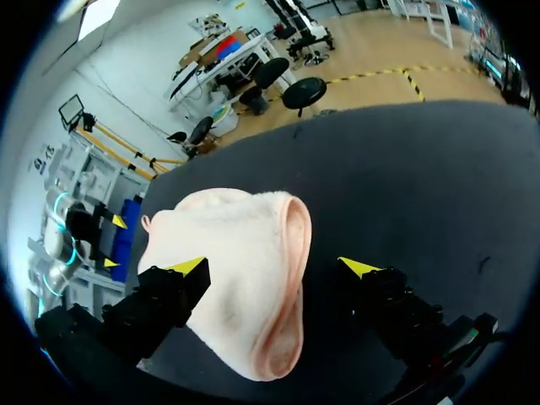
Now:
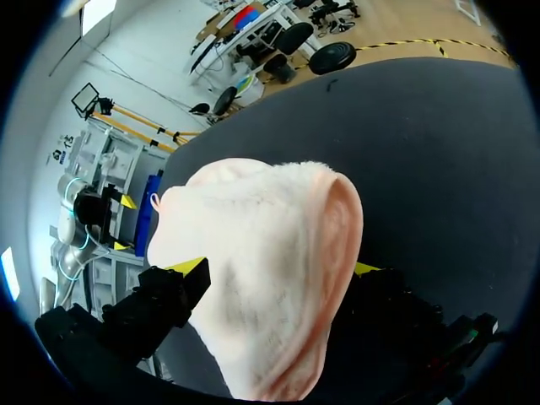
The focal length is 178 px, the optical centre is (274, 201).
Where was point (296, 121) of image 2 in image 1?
[269, 162]
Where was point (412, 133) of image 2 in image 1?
[351, 169]
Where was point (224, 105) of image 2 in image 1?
[200, 134]
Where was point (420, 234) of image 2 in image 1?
[356, 235]
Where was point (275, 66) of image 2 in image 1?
[250, 98]
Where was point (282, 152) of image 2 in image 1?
[258, 186]
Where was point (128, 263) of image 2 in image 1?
[105, 287]
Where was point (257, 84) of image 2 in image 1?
[232, 115]
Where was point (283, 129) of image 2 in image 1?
[259, 167]
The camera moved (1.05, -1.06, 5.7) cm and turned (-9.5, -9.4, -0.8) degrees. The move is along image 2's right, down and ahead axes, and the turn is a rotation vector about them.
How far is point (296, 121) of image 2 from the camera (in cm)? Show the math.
Same point in image 1: (269, 162)
Lens distortion: too large to triangulate
Depth by eye ≈ 17.4 cm
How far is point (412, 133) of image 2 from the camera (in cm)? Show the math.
Same point in image 1: (351, 169)
Lens distortion: too large to triangulate
Depth by eye ≈ 9.0 cm
